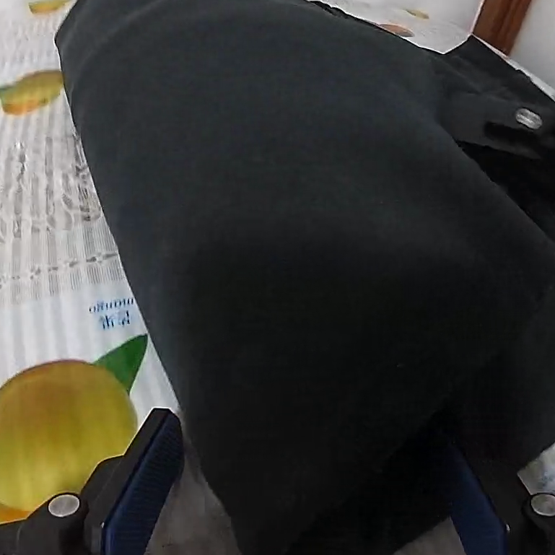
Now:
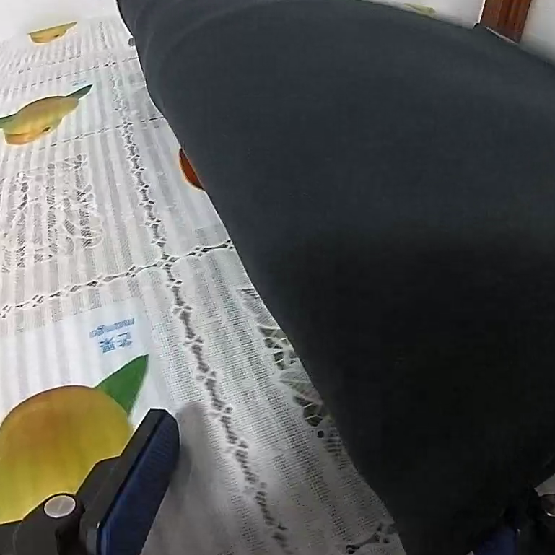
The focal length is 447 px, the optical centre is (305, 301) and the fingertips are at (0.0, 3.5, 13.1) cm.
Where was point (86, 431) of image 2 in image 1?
[85, 407]
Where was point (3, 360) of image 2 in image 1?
out of view
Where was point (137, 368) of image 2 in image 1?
[137, 346]
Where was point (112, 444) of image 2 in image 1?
[111, 421]
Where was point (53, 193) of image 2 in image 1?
[52, 166]
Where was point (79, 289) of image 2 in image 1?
[78, 264]
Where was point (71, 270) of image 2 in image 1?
[70, 244]
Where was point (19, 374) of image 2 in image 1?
[15, 346]
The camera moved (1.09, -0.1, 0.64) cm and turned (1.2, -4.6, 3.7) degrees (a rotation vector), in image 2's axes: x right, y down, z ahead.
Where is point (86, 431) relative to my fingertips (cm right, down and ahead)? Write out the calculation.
In image 1: (85, 407)
Lens distortion: noticeable, but triangulation still works here
Without the rotation = (85, 407) rotated by (-1.2, 4.6, -3.7) degrees = (134, 426)
Parallax in x = 134 − 86 = 48 px
Pixels from centre = 134 − 305 = -171 px
Depth = (focal length × move right − pixels from centre × move ahead) ÷ parallax = (447 × 1.09 − (-171) × 0.64) ÷ 48 = (487.23 − (-109.44)) ÷ 48 = 596.67 ÷ 48 = 12.4 cm
Right of the camera ≈ -6.8 cm
Down from the camera ≈ 4.1 cm
Offset = (right, down, depth) − fingertips = (-6.8, 4.1, 12.4) − (0.0, 3.5, 13.1) = (-6.8, 0.6, -0.7) cm
Is that point where the fingertips would close? no
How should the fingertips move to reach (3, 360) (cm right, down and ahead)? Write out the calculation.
In image 1: out of view, so can't triangulate
Estimated depth ≈ 12.9 cm
Right of the camera ≈ -10.5 cm
Down from the camera ≈ 2.1 cm
Offset = (right, down, depth) − fingertips = (-10.5, 2.1, 12.9) − (0.0, 3.5, 13.1) = (-10.5, -1.4, -0.2) cm
Is that point where the fingertips would close? no
